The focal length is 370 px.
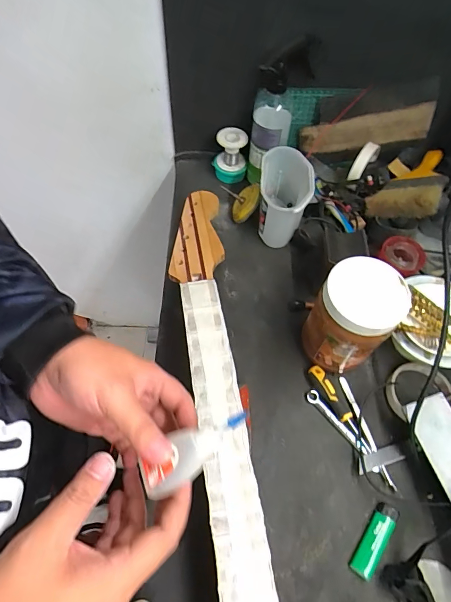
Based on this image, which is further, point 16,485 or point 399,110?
point 399,110

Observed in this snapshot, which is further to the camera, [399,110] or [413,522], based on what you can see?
[399,110]

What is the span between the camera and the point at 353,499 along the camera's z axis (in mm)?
442

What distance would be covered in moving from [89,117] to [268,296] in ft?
1.572

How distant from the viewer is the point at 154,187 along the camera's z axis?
80.1cm

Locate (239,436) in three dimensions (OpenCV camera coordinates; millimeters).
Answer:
(16, 149, 405)

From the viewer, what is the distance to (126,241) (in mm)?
935

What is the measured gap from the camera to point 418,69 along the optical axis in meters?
0.562

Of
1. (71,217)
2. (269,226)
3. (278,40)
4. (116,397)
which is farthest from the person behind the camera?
(71,217)

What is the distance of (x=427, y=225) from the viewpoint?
59.5cm

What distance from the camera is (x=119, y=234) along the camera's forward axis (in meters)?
0.921

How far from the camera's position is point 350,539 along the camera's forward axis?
42.3cm

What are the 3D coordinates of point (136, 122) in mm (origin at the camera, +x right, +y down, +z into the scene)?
(-165, -333, 686)

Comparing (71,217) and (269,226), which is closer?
(269,226)

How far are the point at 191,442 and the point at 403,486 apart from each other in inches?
12.92

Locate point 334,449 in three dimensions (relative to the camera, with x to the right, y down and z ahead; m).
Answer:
(0.140, 0.190, 0.472)

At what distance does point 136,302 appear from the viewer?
103.8 centimetres

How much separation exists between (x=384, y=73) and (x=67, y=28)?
48.3cm

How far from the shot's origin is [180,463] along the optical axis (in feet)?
0.849

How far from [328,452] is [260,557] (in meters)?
0.165

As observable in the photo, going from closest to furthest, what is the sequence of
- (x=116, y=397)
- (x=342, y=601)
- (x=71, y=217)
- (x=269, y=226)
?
1. (x=116, y=397)
2. (x=342, y=601)
3. (x=269, y=226)
4. (x=71, y=217)

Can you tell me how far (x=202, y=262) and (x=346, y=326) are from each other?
213 mm

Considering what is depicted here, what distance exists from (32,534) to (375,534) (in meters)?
0.368
